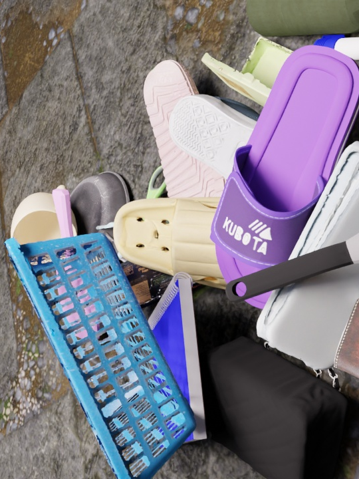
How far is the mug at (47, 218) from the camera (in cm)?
94.1
